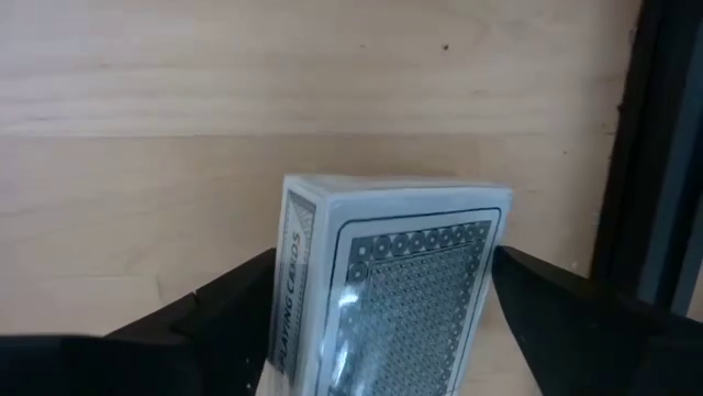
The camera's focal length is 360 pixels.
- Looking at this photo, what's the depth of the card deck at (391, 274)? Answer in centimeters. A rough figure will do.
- about 9 cm
